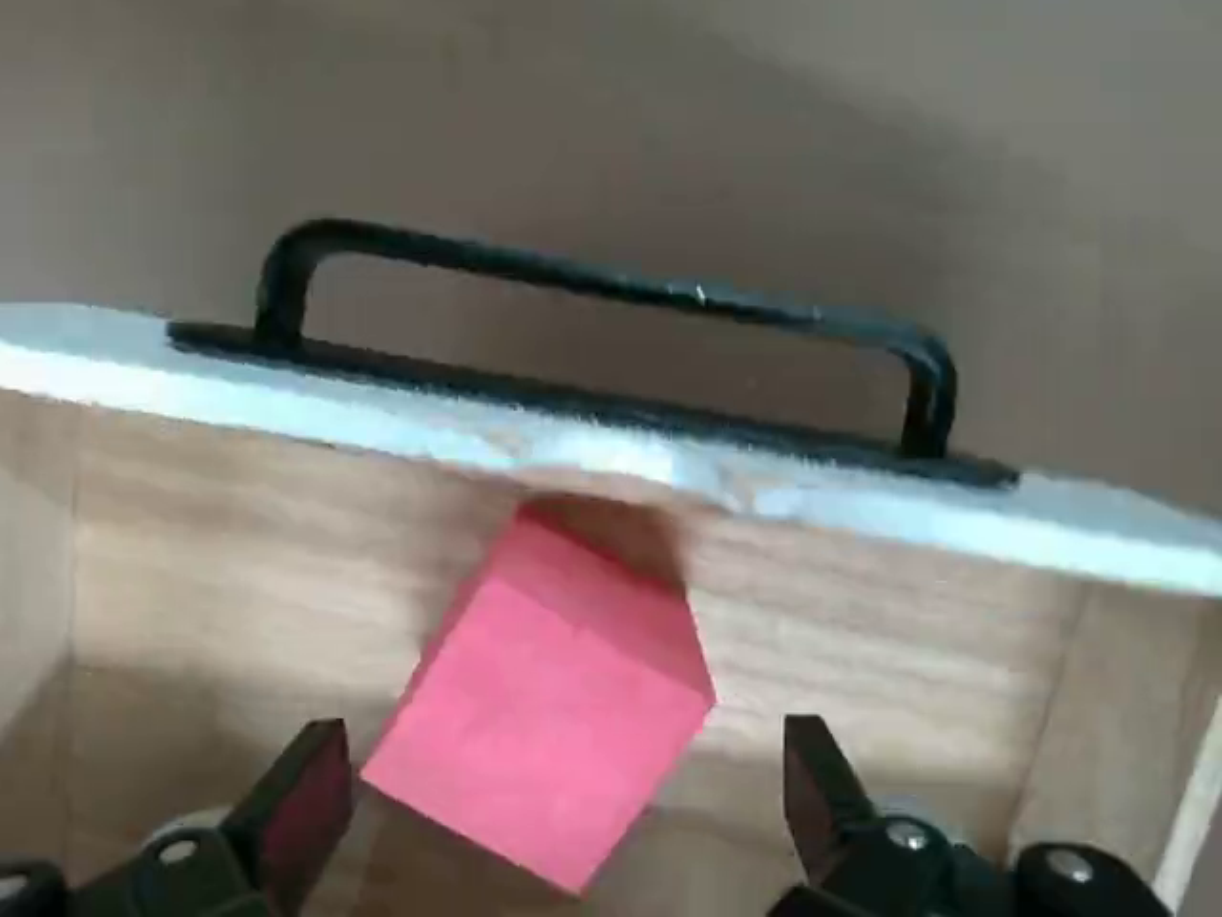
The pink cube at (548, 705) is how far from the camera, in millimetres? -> 167 millimeters
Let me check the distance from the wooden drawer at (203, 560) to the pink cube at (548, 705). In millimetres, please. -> 130 millimeters
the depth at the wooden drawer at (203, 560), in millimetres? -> 228 millimeters
